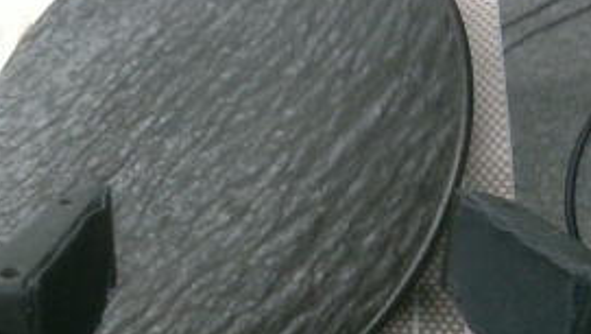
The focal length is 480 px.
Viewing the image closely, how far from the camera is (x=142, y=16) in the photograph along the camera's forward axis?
205mm

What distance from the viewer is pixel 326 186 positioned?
5.47 inches

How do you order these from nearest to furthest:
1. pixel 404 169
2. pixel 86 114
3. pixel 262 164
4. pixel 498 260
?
pixel 498 260, pixel 404 169, pixel 262 164, pixel 86 114

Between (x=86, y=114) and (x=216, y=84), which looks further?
(x=86, y=114)

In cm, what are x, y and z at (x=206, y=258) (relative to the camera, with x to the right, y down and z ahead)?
(-2.8, 2.9, 14.7)

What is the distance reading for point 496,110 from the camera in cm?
14.8

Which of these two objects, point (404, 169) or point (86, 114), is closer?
point (404, 169)

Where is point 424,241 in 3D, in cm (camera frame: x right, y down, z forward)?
(3.0, 1.7, 11.5)

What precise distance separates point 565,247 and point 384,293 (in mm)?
50

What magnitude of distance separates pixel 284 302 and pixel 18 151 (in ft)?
0.473

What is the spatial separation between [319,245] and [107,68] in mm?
132

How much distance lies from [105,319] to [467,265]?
0.377 ft

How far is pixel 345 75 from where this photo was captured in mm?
152

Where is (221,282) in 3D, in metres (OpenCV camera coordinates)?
(-0.023, 0.035, 0.140)

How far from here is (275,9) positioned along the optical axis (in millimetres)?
176

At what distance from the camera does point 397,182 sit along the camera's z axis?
127 mm

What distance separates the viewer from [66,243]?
7.3 cm

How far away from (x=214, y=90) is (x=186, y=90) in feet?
0.046

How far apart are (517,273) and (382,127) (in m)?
0.067

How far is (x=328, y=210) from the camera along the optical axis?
13.5 cm

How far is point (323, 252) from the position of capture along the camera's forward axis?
0.130m

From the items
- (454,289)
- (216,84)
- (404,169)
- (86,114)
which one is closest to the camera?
(454,289)

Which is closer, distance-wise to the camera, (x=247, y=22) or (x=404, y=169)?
(x=404, y=169)
